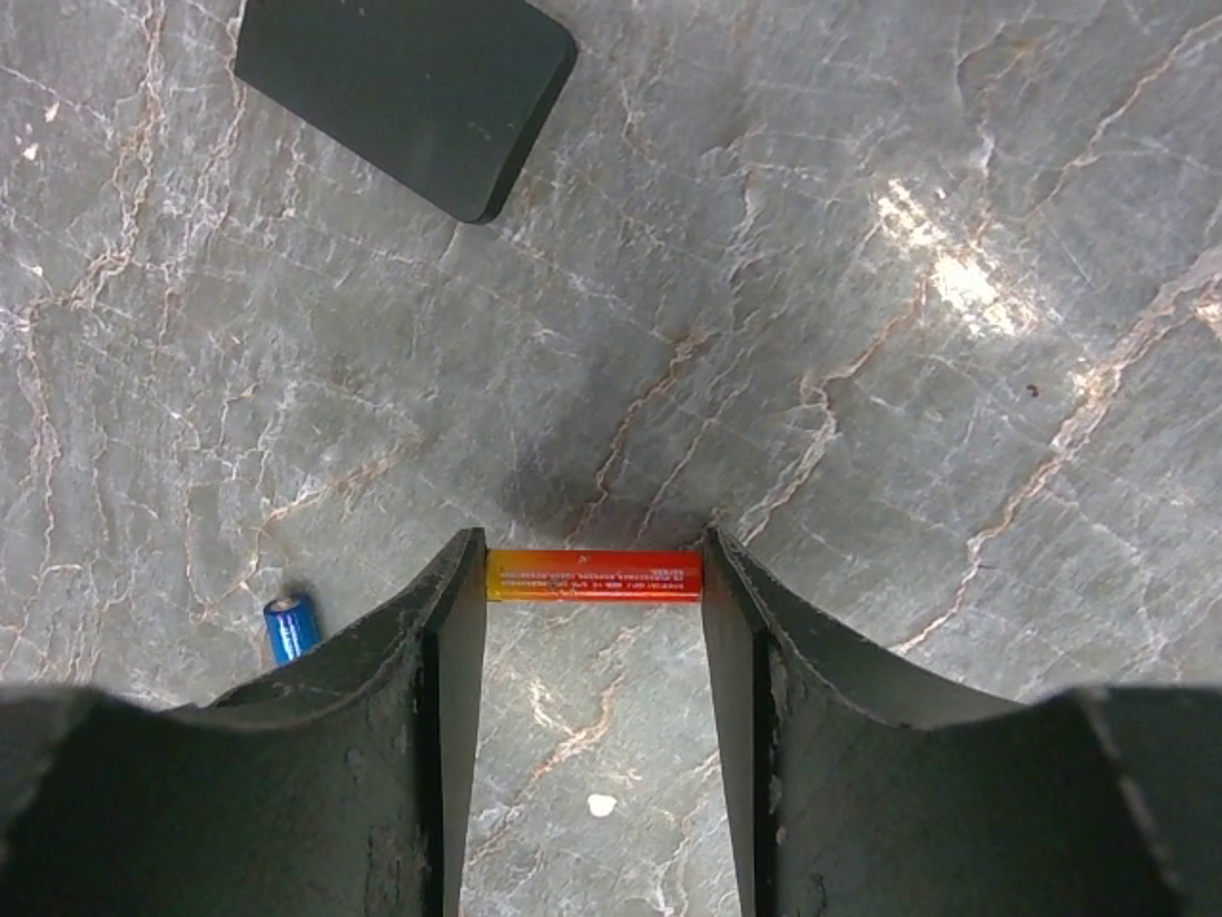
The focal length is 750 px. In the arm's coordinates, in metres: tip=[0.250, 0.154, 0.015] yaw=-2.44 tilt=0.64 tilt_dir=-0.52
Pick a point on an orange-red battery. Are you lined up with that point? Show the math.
Orange-red battery: pixel (520, 574)
Where the gripper would land if lowered straight down: (596, 551)
Gap right in the image ≈ -0.013 m
Gap up in the image ≈ -0.003 m
Image right, in the arm's axes = (cos(yaw), sin(yaw)) = (cos(-2.44), sin(-2.44)) = (-0.764, -0.645)
Image up, in the arm's axes = (-sin(yaw), cos(yaw)) = (0.645, -0.764)
Move = gap right × image right + gap up × image up = -0.013 × (-0.764, -0.645) + (-0.003) × (0.645, -0.764) = (0.008, 0.011) m
New position = tip + move = (0.250, 0.154) + (0.008, 0.011) = (0.258, 0.165) m
Distance to move = √(0.008² + 0.011²) = 0.014 m
Lined up (within 0.02 m)? 0.014 < 0.02, so yes
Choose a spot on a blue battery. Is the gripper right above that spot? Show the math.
Blue battery: pixel (291, 616)
Where the gripper would land if lowered straight down: (596, 551)
Gap right in the image ≈ -0.073 m
Gap up in the image ≈ -0.022 m
Image right, in the arm's axes = (cos(yaw), sin(yaw)) = (cos(-2.44), sin(-2.44)) = (-0.764, -0.645)
Image up, in the arm's axes = (-sin(yaw), cos(yaw)) = (0.645, -0.764)
Move = gap right × image right + gap up × image up = -0.073 × (-0.764, -0.645) + (-0.022) × (0.645, -0.764) = (0.042, 0.064) m
New position = tip + move = (0.250, 0.154) + (0.042, 0.064) = (0.292, 0.218) m
Distance to move = √(0.042² + 0.064²) = 0.077 m
Lined up (within 0.02 m)? 0.077 ≥ 0.02, so no
